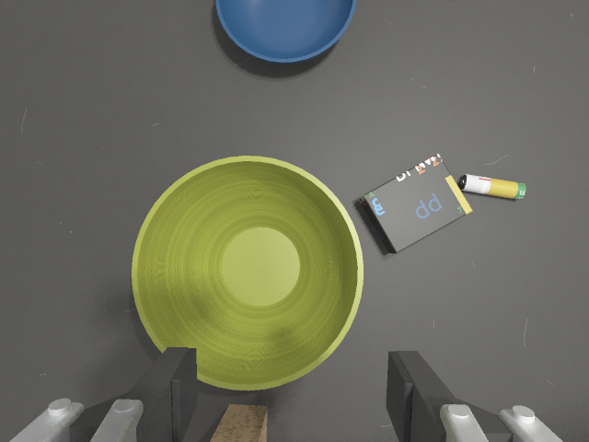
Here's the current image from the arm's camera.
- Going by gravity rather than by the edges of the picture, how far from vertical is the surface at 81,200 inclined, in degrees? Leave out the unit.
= 90
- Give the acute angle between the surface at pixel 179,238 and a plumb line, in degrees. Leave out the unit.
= 27
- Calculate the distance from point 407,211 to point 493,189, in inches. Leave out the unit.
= 3.2
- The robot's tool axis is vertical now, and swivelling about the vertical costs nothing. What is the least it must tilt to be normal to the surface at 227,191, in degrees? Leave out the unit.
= 63
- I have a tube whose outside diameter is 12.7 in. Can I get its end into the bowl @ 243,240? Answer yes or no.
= no
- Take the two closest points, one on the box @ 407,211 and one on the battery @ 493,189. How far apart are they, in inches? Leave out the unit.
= 0.4
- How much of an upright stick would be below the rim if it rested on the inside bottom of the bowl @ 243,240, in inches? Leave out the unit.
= 3.1
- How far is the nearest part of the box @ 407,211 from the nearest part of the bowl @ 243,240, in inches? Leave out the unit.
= 1.5
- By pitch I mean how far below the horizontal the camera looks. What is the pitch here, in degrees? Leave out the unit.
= 85
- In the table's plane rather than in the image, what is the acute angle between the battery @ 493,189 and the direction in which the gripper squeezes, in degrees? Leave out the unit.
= 9
